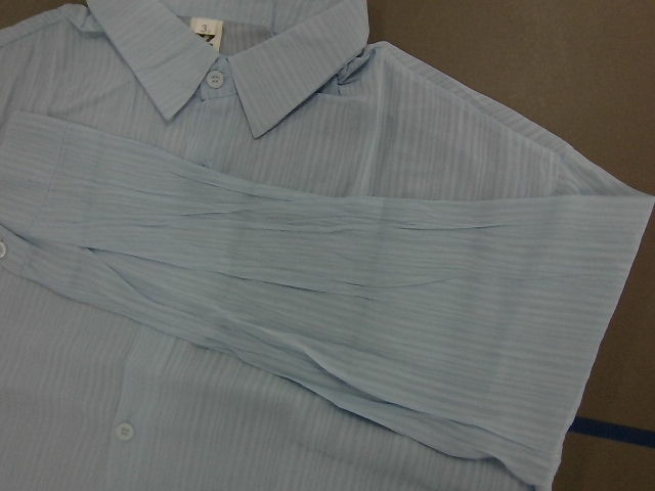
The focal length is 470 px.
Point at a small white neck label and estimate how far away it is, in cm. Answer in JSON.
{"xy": [203, 28], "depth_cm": 34.9}
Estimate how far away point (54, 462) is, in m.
0.322
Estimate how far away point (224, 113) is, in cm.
34.1
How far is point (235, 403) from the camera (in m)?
0.311
